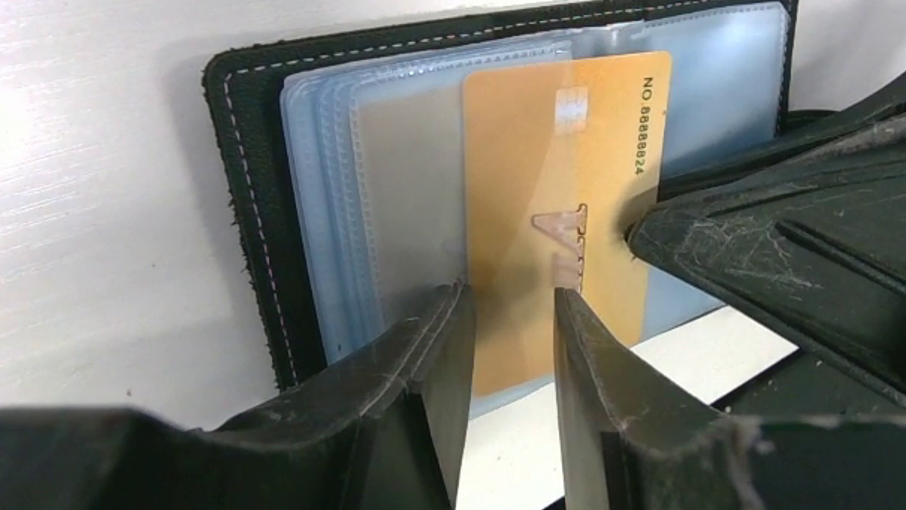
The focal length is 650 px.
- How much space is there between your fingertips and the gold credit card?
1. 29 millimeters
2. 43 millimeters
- 2
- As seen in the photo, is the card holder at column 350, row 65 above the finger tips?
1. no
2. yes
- 2
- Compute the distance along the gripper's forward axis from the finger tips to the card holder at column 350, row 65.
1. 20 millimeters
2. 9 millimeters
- 1
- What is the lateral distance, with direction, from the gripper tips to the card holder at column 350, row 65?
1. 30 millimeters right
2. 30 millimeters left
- 2
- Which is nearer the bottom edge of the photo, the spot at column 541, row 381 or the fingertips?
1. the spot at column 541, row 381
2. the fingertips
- 1
